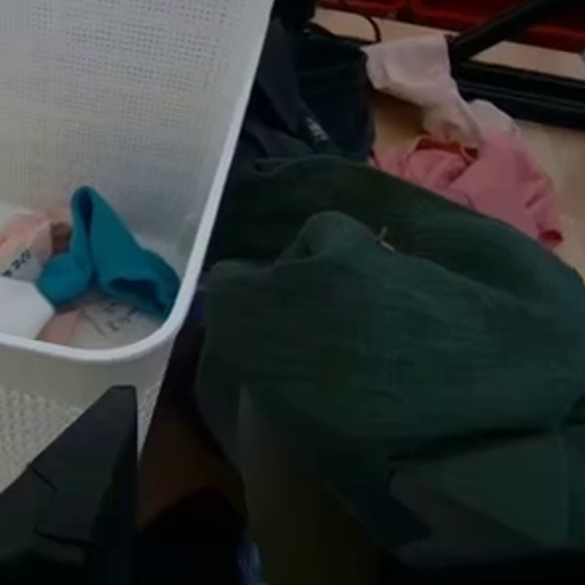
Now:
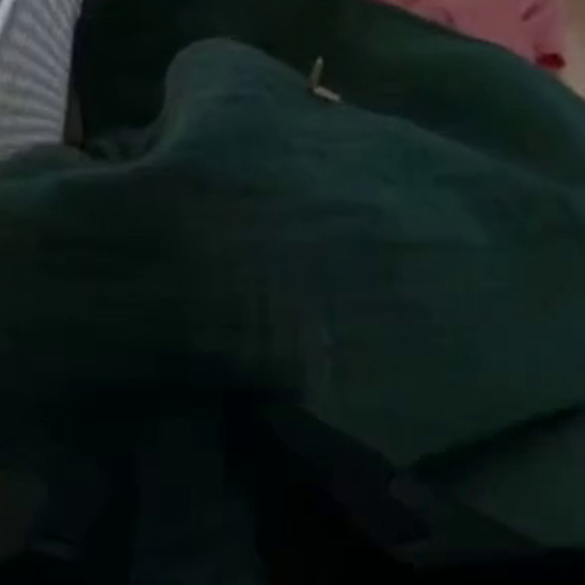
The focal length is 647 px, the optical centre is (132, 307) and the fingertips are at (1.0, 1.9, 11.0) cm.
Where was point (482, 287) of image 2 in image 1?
[476, 351]
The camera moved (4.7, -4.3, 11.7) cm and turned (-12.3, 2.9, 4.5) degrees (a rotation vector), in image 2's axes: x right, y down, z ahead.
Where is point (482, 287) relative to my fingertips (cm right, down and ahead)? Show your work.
Match in image 1: (476, 351)
Lens distortion: small
With the camera's turn undone = (476, 351) rotated by (12.3, -2.9, -4.5) degrees = (436, 186)
Parallax in y = 186 - 287 = -101 px
Pixels from centre = 186 - 307 = -121 px
Depth = (focal length · move down - pixels from centre · move ahead) / parallax = (647 · (-4.3) - (-121) · 11.7) / (-101) = (-2782.1 - (-1415.7)) / (-101) = -1366.4 / (-101) = 13.5 cm
Right of the camera = (x - centre x) · depth / focal length = (482 - 132) · 13.5 / 647 = 7.3 cm
Down from the camera = (y - centre y) · depth / focal length = (287 - 307) · 13.5 / 647 = -0.4 cm
From the fingertips = (right, down, depth) - fingertips = (7.3, -0.4, 13.5) - (1.0, 1.9, 11.0) = (6.3, -2.3, 2.5) cm
Is that point where the fingertips would close? no
